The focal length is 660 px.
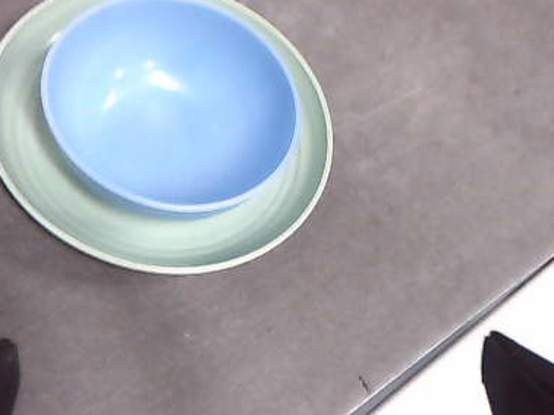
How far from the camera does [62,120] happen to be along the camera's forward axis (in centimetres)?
36.8

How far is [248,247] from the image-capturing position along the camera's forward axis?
372mm

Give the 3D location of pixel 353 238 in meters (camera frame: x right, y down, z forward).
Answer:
(0.047, 0.019, 0.411)

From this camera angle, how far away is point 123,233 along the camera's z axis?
35.5 cm

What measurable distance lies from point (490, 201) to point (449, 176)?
0.105 feet

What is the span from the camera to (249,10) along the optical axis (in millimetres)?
453

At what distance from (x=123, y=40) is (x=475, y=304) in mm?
265

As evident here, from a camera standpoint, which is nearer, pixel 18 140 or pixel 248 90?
pixel 18 140

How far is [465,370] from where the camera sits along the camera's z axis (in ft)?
1.289

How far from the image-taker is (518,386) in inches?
4.25

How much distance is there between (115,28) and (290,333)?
0.201 m

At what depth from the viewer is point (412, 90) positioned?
1.569ft

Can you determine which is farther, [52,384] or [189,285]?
[189,285]

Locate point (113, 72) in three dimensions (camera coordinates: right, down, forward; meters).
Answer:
(-0.097, -0.080, 0.389)

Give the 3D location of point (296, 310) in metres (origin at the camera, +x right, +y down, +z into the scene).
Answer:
(0.011, 0.058, 0.378)

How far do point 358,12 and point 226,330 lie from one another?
0.872 ft

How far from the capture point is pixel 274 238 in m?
0.372

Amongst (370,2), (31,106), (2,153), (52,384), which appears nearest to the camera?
(52,384)

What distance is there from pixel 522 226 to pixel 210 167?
0.216m

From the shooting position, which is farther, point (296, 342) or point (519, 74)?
point (519, 74)

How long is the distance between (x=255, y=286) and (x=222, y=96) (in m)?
0.119

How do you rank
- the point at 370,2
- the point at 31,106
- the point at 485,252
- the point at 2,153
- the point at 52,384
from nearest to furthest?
the point at 52,384 → the point at 2,153 → the point at 31,106 → the point at 485,252 → the point at 370,2

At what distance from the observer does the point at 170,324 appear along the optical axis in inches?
13.92
